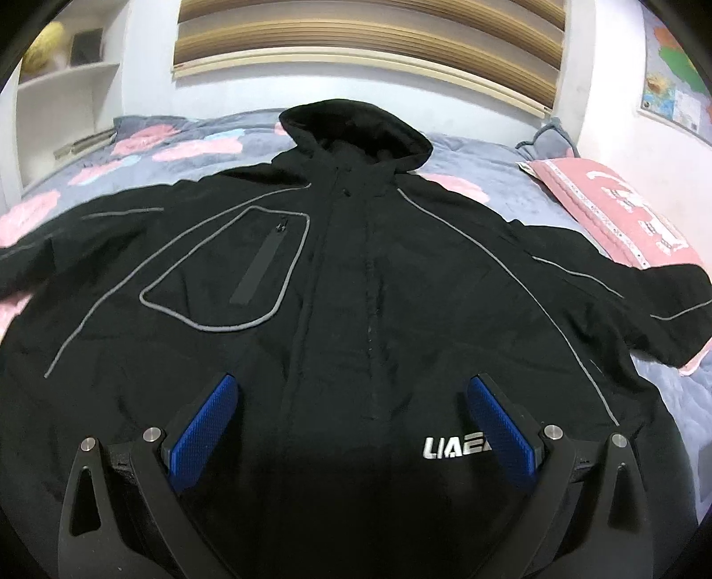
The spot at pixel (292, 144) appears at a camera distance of 54.9 cm.
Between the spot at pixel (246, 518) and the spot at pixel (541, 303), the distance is 25.3 cm.
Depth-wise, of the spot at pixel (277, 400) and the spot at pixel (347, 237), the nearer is the spot at pixel (277, 400).
